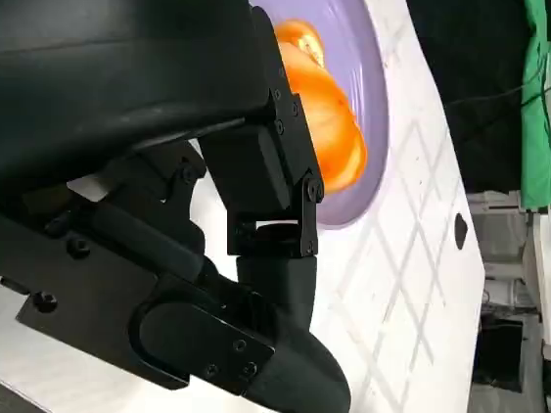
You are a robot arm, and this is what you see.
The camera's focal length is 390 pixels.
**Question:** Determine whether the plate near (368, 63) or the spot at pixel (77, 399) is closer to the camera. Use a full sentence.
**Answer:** Out of the plate near (368, 63) and the spot at pixel (77, 399), closest to the camera is the spot at pixel (77, 399).

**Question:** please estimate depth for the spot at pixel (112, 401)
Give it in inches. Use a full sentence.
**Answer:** In this image, the depth of the spot at pixel (112, 401) is roughly 6.4 in.

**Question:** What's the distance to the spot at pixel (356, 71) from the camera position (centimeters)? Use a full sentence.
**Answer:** The spot at pixel (356, 71) appears at a camera distance of 33.5 cm.

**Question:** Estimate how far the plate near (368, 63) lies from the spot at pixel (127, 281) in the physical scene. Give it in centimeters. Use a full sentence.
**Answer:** Measured point to point, the spot at pixel (127, 281) and the plate near (368, 63) are 31.9 cm apart.

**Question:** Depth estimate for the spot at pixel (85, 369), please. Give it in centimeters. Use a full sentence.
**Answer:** The spot at pixel (85, 369) is at a depth of 15.5 cm.

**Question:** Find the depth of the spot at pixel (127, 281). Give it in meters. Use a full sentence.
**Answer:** Measured from the camera, the spot at pixel (127, 281) is 0.072 m away.

